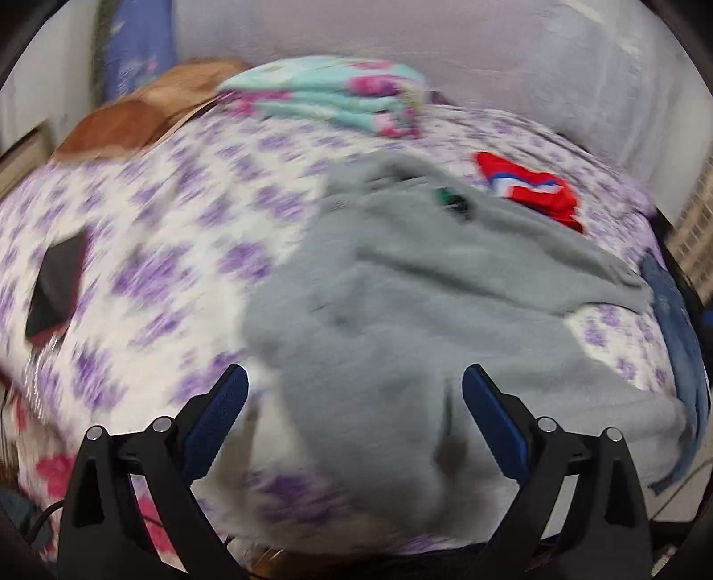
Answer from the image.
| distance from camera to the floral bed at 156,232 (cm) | 20 |
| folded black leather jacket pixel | No folded black leather jacket in this image. |
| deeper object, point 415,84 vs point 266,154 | point 415,84 |
